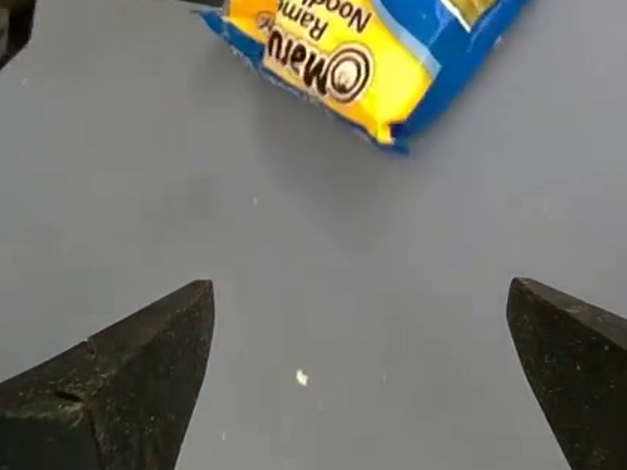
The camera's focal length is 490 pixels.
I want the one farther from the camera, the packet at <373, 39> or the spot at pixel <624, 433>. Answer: My answer is the packet at <373, 39>.
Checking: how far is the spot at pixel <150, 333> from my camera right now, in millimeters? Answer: Roughly 79mm from the viewpoint.
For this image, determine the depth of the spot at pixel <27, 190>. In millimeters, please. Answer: 315mm from the camera.
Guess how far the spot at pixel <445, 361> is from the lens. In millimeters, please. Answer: 169mm from the camera.
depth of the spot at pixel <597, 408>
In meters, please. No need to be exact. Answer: I'd say 0.08m.
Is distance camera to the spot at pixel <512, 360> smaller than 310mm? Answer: yes
